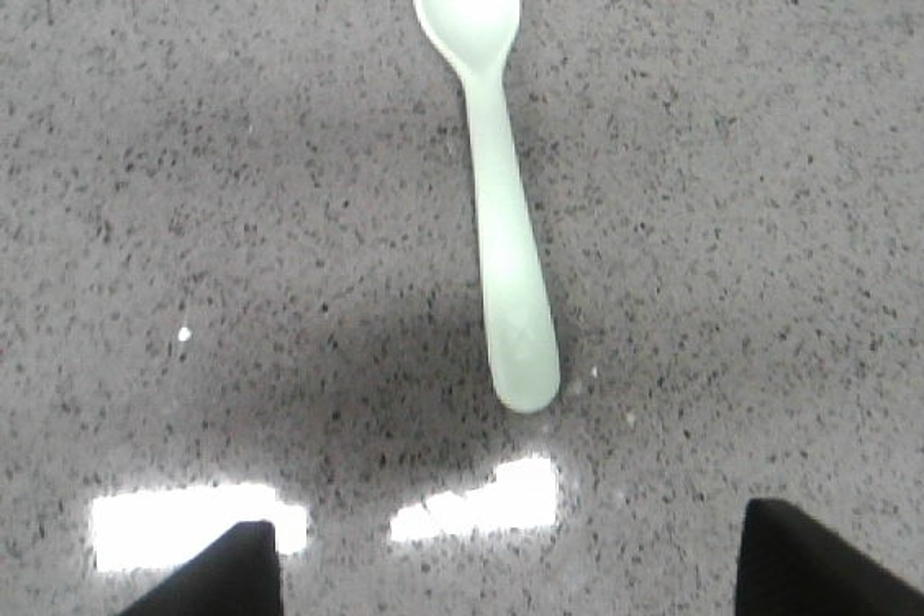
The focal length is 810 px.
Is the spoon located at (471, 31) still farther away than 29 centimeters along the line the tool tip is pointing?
No.
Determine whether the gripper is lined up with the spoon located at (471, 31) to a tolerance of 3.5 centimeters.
No.
